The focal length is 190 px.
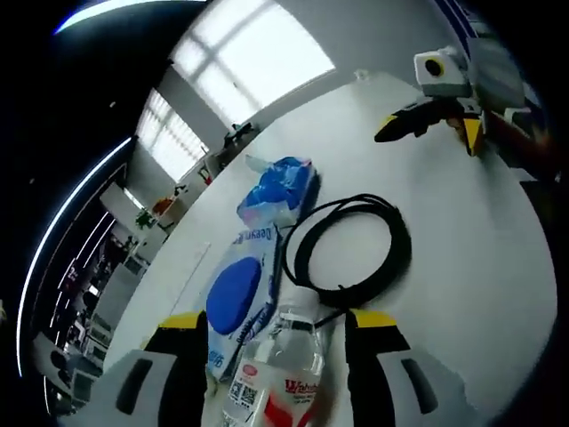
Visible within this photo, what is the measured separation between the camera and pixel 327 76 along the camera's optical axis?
1.527 meters

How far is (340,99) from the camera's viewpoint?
76.8 cm

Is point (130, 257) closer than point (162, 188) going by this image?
Yes

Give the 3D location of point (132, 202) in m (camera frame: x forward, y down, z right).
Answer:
(4.389, -0.692, -4.520)

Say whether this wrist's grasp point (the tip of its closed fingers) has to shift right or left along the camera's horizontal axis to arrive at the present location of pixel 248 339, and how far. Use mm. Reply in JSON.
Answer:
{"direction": "left", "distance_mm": 31}

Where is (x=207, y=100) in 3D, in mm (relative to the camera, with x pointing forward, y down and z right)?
(2275, -1906, -1121)

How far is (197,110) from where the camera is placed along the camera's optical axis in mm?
2433

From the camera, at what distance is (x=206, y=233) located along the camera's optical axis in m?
0.502

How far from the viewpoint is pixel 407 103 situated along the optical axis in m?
0.338

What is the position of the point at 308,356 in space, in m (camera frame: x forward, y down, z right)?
(0.102, 0.086, 0.018)

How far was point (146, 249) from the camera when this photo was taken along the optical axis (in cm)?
252.3

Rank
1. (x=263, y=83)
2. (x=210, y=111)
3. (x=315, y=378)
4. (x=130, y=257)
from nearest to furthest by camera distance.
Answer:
(x=315, y=378), (x=263, y=83), (x=130, y=257), (x=210, y=111)

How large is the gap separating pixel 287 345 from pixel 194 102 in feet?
10.940

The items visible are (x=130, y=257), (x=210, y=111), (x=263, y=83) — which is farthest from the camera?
(x=210, y=111)

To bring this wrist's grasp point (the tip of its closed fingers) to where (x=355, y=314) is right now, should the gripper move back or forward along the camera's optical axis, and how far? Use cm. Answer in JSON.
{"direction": "back", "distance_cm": 3.2}

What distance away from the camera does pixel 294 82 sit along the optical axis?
1739 mm

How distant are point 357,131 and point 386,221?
31.3cm

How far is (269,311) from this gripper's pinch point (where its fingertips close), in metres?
0.078

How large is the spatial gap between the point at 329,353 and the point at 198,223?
60.7 centimetres

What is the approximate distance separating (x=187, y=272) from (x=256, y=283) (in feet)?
0.878

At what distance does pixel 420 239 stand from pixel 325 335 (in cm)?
12.5

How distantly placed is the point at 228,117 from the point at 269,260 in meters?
2.853

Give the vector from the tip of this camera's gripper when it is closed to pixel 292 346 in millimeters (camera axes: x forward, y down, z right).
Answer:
(-21, 27, 10)

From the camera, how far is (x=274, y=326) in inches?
4.88

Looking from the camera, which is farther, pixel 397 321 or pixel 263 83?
pixel 263 83

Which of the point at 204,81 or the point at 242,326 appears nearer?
the point at 242,326

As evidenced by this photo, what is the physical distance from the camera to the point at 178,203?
2.936m
